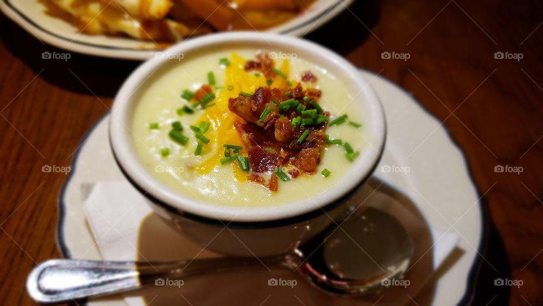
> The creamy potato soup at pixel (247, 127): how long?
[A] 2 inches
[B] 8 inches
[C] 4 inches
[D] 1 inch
[C] 4 inches
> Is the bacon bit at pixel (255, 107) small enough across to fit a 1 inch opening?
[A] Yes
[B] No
[A] Yes
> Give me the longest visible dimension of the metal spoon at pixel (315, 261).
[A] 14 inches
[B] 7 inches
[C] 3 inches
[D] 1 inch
[B] 7 inches
